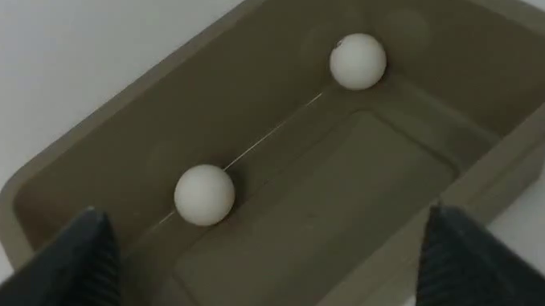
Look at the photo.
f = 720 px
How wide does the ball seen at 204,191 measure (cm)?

Approximately 3.9cm.

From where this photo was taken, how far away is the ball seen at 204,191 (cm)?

Close to 47.3cm.

